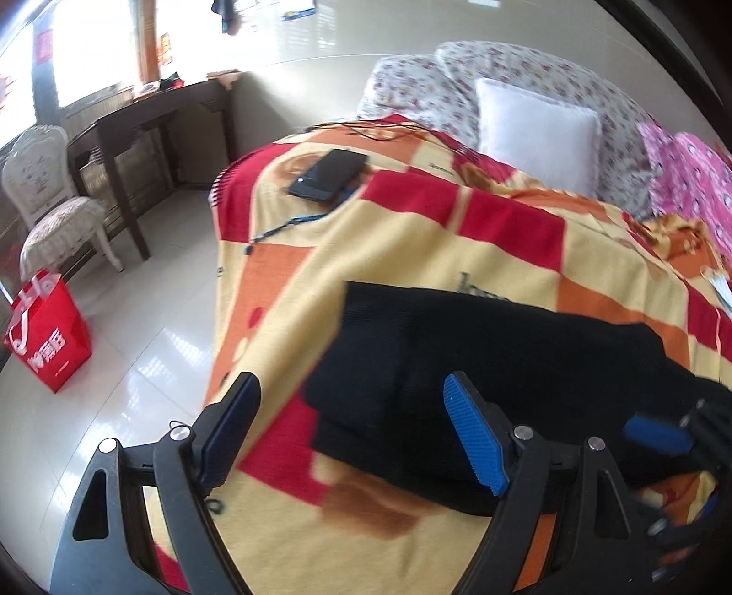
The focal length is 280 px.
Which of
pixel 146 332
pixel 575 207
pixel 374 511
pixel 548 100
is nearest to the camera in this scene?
pixel 374 511

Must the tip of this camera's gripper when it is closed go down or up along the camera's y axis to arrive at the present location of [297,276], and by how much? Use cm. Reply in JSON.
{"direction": "up", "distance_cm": 5.4}

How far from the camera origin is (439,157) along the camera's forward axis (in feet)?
1.881

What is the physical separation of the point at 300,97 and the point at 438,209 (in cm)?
134.6

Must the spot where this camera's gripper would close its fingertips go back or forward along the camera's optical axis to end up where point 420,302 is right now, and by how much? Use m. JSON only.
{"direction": "forward", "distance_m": 0.048}

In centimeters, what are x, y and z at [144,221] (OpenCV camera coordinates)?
(-142.8, -53.6, 150.8)

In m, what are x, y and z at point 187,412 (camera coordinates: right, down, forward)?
(-0.475, 0.325, 0.671)

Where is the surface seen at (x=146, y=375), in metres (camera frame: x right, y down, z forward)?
(-0.687, 0.255, 0.737)

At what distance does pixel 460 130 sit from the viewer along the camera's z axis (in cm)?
68.3

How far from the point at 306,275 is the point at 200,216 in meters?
1.570

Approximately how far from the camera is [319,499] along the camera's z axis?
12.8 cm

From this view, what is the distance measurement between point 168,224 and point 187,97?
2.590 ft

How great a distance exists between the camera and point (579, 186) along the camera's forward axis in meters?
0.513

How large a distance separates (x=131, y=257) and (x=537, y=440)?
1.751 meters

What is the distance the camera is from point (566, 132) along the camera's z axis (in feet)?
1.601

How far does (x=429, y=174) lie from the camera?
49.3 cm

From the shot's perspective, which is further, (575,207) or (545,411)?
(575,207)

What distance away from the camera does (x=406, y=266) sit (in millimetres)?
244

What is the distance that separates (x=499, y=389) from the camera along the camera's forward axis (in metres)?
0.142

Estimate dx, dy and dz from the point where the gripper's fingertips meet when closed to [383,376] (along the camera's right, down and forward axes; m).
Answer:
(0.017, 0.007, 0.018)

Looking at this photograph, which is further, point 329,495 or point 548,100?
point 548,100

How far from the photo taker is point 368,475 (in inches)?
5.44

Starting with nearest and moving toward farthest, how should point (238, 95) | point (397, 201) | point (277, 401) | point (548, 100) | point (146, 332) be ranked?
point (277, 401)
point (397, 201)
point (548, 100)
point (146, 332)
point (238, 95)

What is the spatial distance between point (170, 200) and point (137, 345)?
1399mm

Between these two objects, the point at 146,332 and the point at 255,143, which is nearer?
the point at 146,332

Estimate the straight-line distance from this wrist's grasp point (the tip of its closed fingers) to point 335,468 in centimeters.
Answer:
6.4

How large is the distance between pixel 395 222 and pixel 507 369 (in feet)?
0.566
